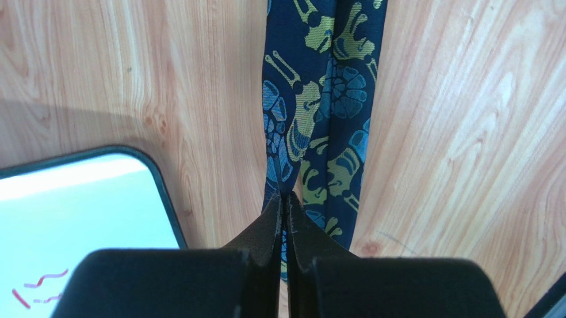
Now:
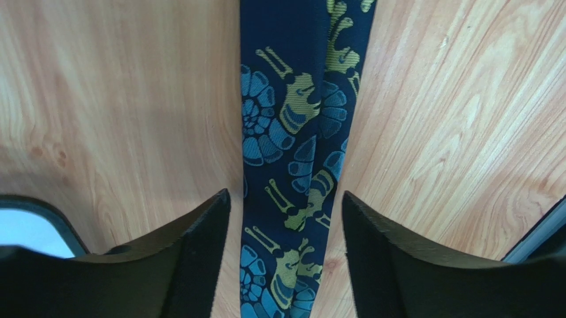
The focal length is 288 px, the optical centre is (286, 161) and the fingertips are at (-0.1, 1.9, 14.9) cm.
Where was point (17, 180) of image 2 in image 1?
[134, 143]
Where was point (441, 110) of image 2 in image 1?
[472, 88]
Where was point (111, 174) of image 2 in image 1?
[193, 141]
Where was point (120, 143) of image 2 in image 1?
[202, 115]
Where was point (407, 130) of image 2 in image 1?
[439, 107]
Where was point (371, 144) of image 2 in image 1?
[405, 121]
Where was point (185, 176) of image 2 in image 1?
[247, 146]
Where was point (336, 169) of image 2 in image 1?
[361, 149]
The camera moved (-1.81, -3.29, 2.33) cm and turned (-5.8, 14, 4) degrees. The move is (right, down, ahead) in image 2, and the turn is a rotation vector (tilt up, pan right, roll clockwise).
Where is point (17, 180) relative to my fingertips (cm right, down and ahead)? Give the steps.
In image 1: (134, 143)
Lens distortion: small
Without the rotation = (134, 143) rotated by (5.8, -14, -4) degrees = (24, 123)
Disparity in y = 123 - 180 = -57 px
Pixels from centre = 123 - 161 = -38 px
Depth = (focal length * move down - pixels from centre * move ahead) / disparity = (288 * (-3.29) - (-38) * 2.33) / (-57) = (-947.52 - (-88.54)) / (-57) = -858.98 / (-57) = 15.1 cm
Right of the camera ≈ -14.3 cm
Down from the camera ≈ 1.0 cm
From the fingertips = (right, down, depth) - fingertips = (-14.3, 1.0, 15.1) - (-0.1, 1.9, 14.9) = (-14.2, -0.9, 0.2) cm
Would closing now pinch that exact spot? no
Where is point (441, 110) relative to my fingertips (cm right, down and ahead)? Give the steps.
In image 1: (472, 88)
Lens distortion: small
Without the rotation = (472, 88) rotated by (5.8, -14, -4) degrees = (383, 57)
Disparity in x = 383 - 441 = -58 px
Pixels from centre = 383 - 286 = 97 px
Depth = (focal length * move right - pixels from centre * move ahead) / disparity = (288 * (-1.81) - 97 * 2.33) / (-58) = (-521.28 - 226.01) / (-58) = -747.29 / (-58) = 12.9 cm
Right of the camera = (x - centre x) * depth / focal length = (441 - 286) * 12.9 / 288 = 6.9 cm
Down from the camera = (y - centre y) * depth / focal length = (110 - 161) * 12.9 / 288 = -2.3 cm
From the fingertips = (right, down, depth) - fingertips = (6.9, -2.3, 12.9) - (-0.1, 1.9, 14.9) = (7.0, -4.2, -2.0) cm
Would closing now pinch that exact spot? no
